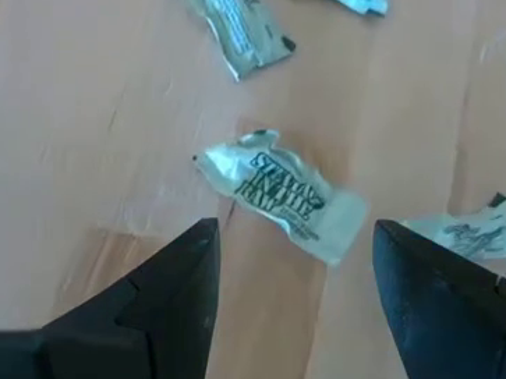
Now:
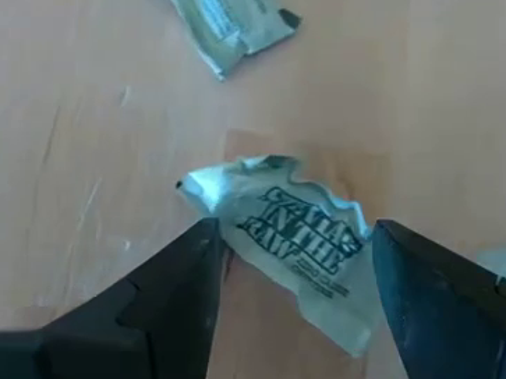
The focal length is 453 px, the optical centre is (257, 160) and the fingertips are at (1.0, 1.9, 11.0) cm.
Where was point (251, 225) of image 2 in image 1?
[245, 189]
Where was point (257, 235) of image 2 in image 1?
[250, 197]
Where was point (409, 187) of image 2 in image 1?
[362, 169]
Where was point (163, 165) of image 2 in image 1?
[191, 138]
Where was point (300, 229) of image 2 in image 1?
[280, 190]
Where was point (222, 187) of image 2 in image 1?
[225, 157]
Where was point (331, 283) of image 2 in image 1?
[305, 227]
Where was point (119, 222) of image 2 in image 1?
[157, 174]
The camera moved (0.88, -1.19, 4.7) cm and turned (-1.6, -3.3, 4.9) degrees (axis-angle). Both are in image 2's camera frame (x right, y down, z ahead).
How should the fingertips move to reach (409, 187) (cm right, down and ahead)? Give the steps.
Match in image 1: (362, 169)
Lens distortion: small
With the camera's turn undone = (362, 169) rotated by (1.6, 3.3, -4.9) degrees = (390, 146)
Parallax in y = 146 - 187 = -41 px
Pixels from centre = 146 - 160 = -14 px
Depth = (focal length * move down - pixels from centre * move ahead) / parallax = (453 * (-1.19) - (-14) * 4.7) / (-41) = (-539.07 - (-65.8)) / (-41) = -473.27 / (-41) = 11.5 cm
Right of the camera = (x - centre x) * depth / focal length = (409 - 257) * 11.5 / 453 = 3.9 cm
Down from the camera = (y - centre y) * depth / focal length = (187 - 160) * 11.5 / 453 = 0.7 cm
From the fingertips = (right, down, depth) - fingertips = (3.9, 0.7, 11.5) - (1.0, 1.9, 11.0) = (2.9, -1.2, 0.5) cm
Between the fingers? maybe
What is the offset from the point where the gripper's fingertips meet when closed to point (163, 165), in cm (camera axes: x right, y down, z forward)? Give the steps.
Match in image 1: (191, 138)
Lens distortion: small
With the camera's turn undone = (191, 138) rotated by (1.6, 3.3, -4.9) degrees = (215, 130)
Parallax in x = 215 - 163 = 52 px
Pixels from centre = 215 - 257 = -42 px
Depth = (focal length * move right - pixels from centre * move ahead) / parallax = (453 * 0.88 - (-42) * 4.7) / 52 = (398.64 - (-197.4)) / 52 = 596.04 / 52 = 11.5 cm
Right of the camera = (x - centre x) * depth / focal length = (163 - 257) * 11.5 / 453 = -2.4 cm
Down from the camera = (y - centre y) * depth / focal length = (165 - 160) * 11.5 / 453 = 0.1 cm
From the fingertips = (right, down, depth) - fingertips = (-2.4, 0.1, 11.5) - (1.0, 1.9, 11.0) = (-3.4, -1.8, 0.5) cm
Between the fingers? maybe
